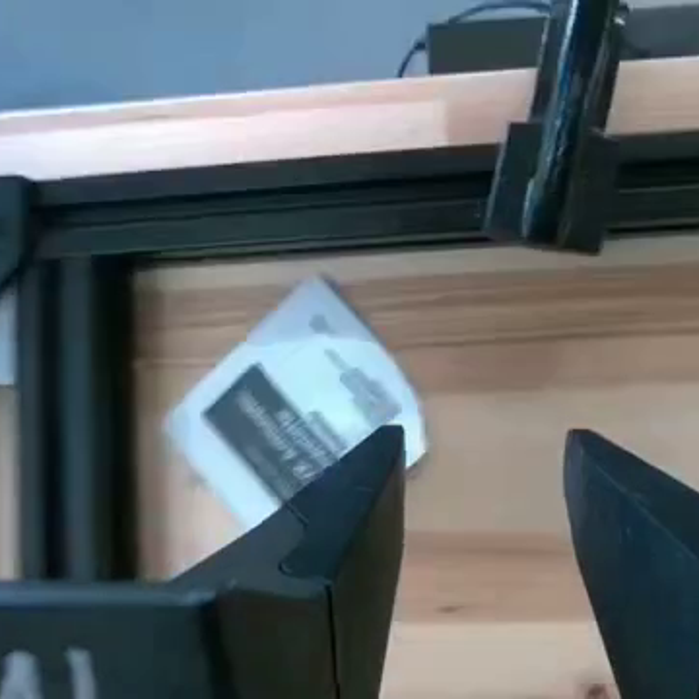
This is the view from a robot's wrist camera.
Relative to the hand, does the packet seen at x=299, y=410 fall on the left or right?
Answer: Confirmed: left.
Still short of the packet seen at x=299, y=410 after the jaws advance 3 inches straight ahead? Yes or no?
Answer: no
